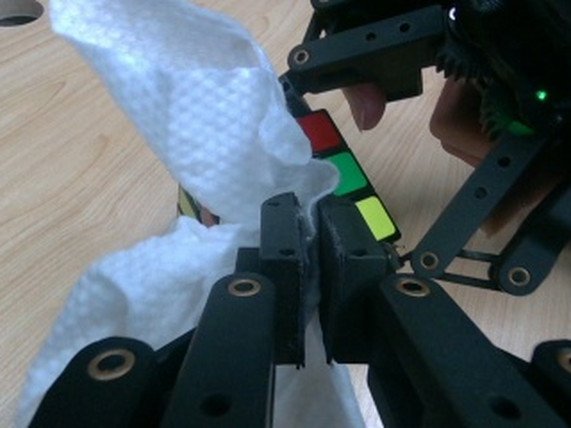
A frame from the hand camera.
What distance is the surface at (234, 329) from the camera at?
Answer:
I'd estimate 6.0 centimetres.
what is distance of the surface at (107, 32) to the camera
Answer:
Estimated at 9.0 centimetres.
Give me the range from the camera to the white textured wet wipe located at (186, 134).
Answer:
9.8 centimetres or so.
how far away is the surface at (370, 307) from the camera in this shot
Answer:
The depth is 7.5 centimetres.
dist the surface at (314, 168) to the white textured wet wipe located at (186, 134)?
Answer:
Just about 3.4 centimetres.
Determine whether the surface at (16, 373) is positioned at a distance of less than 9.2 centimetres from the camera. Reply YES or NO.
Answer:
NO.
